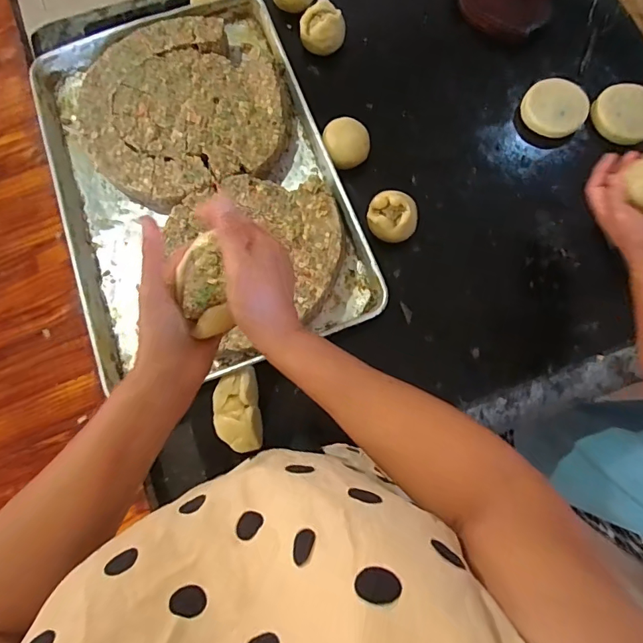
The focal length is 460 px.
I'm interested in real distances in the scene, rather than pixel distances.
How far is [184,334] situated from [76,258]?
0.392 metres

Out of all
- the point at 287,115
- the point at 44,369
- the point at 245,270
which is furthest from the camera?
the point at 287,115

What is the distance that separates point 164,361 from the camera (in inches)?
13.86

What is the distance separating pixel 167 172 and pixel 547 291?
1.942ft

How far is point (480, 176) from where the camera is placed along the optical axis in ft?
2.334

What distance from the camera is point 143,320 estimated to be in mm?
349

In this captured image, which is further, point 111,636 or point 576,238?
point 576,238

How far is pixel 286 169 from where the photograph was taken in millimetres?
717

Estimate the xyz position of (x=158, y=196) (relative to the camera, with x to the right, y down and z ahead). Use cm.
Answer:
(-24.1, -18.9, 66.4)

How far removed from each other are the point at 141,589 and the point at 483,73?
33.16 inches

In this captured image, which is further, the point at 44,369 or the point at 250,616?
the point at 44,369

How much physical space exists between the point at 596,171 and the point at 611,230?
0.093 metres

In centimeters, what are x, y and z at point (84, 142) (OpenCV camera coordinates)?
(-36.3, -27.6, 67.8)

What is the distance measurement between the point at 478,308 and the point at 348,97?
0.408 m

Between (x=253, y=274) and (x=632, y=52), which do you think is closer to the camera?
(x=253, y=274)

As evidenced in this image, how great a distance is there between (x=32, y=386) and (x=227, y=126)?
0.463m

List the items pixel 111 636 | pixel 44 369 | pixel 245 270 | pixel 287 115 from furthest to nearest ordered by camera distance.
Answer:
pixel 287 115, pixel 44 369, pixel 245 270, pixel 111 636

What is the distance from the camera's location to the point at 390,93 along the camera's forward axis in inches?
29.23

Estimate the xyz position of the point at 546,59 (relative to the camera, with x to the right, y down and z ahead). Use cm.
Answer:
(38.7, -45.2, 74.4)

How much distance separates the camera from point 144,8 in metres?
0.799

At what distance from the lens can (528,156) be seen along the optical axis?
712 millimetres

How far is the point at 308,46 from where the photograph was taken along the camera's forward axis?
74.2 centimetres

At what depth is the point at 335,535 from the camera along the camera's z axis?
0.235 metres
